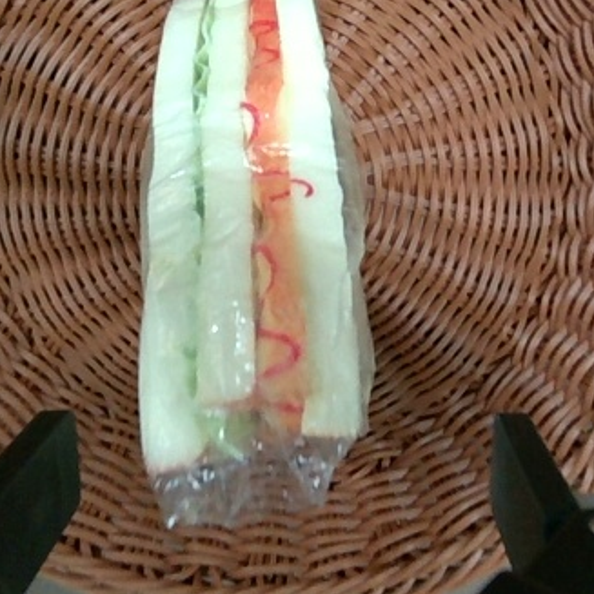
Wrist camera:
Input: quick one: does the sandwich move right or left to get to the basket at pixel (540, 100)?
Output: Right
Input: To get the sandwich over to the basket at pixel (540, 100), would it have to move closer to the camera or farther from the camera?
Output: Farther
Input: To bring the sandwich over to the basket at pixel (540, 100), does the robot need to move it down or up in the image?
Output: Up
